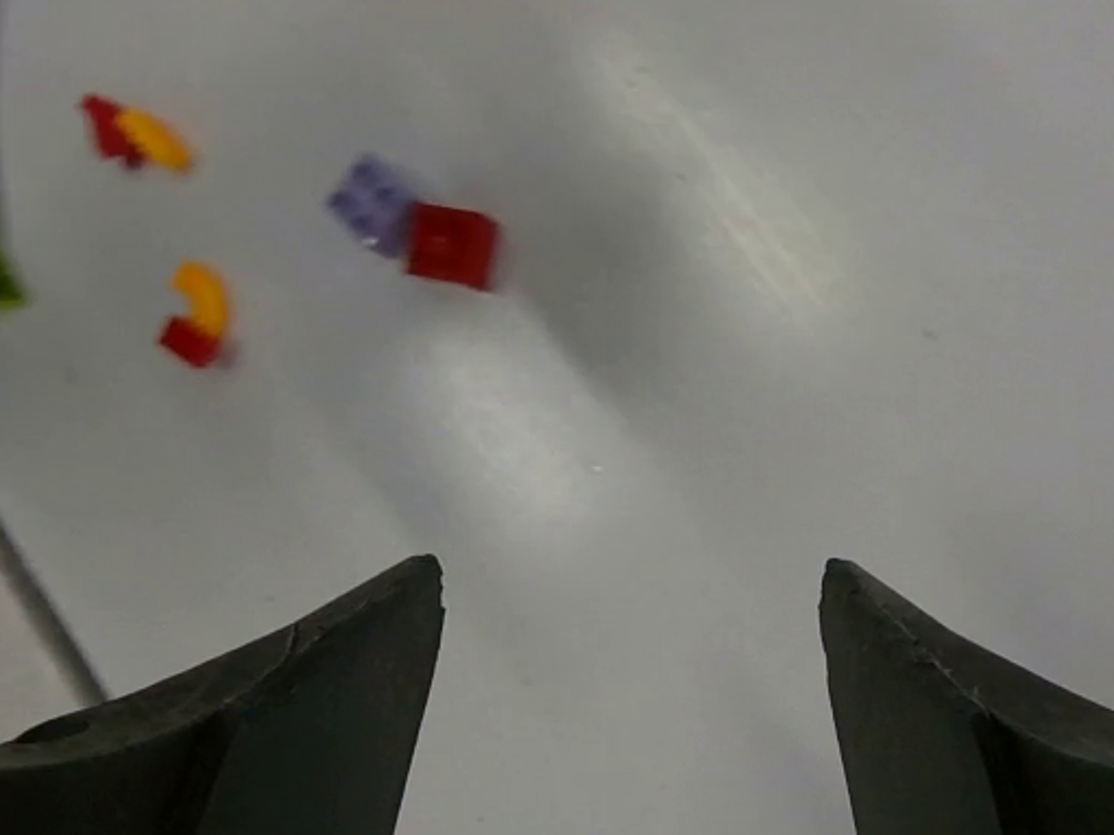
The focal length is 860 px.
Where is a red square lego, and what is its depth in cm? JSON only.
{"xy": [450, 240], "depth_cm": 36.7}
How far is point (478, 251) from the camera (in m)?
0.369
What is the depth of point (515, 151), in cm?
37.9
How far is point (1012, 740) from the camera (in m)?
0.073
